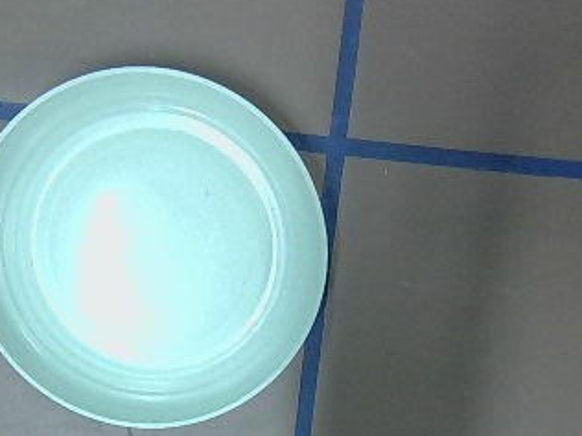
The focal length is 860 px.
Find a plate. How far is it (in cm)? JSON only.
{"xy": [144, 243], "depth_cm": 47.9}
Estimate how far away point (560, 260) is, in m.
0.489
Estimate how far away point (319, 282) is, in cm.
47.0
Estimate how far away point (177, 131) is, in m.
0.463
